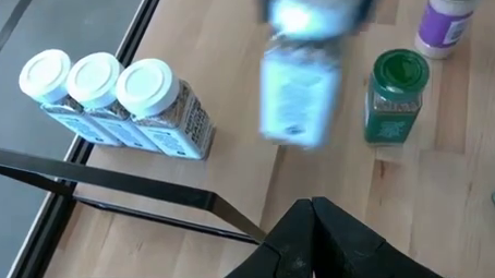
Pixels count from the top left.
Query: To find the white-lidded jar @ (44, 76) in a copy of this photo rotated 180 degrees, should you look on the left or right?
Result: right
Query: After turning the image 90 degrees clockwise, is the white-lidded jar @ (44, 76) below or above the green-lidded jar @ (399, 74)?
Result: above
